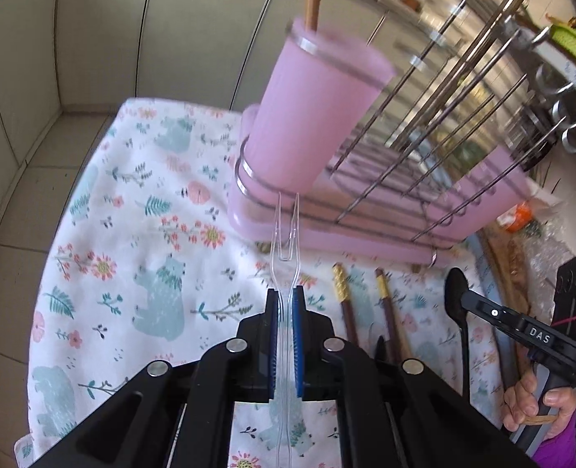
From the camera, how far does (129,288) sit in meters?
0.153

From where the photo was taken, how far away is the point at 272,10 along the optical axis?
1.920 ft

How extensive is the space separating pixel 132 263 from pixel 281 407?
0.150 metres

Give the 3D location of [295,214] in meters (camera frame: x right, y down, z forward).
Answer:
(0.005, -0.014, 0.188)

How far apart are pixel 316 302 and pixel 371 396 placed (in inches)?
6.00

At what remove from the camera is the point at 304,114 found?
124 millimetres

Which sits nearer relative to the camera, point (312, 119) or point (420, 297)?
point (312, 119)

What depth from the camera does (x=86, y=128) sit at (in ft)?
2.368

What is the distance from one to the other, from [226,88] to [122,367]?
0.963m

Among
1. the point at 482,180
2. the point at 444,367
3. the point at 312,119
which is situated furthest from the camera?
the point at 444,367

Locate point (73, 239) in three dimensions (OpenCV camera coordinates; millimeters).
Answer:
(-165, 5, 145)

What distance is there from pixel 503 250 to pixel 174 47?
1.073 meters

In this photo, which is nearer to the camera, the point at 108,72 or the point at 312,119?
the point at 312,119

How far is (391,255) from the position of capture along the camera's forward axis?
23.8 cm

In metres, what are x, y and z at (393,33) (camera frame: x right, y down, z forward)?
(0.393, -0.733, 0.667)

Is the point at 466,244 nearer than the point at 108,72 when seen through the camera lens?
Yes

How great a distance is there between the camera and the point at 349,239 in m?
0.215

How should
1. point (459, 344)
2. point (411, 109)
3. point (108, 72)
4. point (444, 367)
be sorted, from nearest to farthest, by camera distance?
point (444, 367) < point (459, 344) < point (108, 72) < point (411, 109)

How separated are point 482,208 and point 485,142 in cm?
36.7

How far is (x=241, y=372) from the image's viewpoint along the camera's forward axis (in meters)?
0.071

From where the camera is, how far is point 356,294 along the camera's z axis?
225mm

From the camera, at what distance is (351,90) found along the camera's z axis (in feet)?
0.360

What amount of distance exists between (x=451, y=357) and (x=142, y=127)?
16.76 inches
